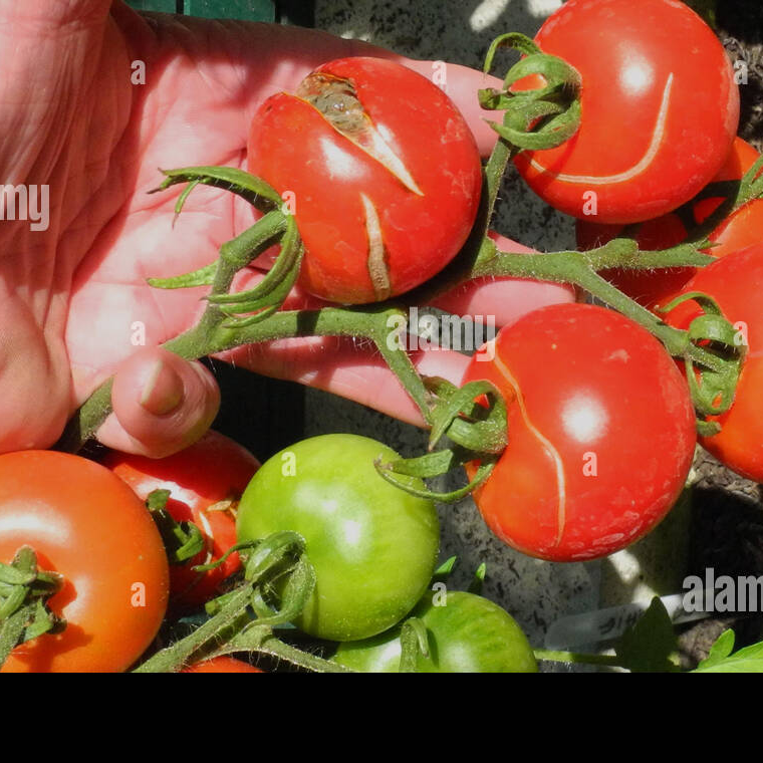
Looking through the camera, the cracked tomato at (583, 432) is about 27.6 cm away.
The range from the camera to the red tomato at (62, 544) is 30.6 cm.
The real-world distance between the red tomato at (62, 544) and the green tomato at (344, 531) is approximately 6.0 cm.
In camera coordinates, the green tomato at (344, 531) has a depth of 32.3 cm.
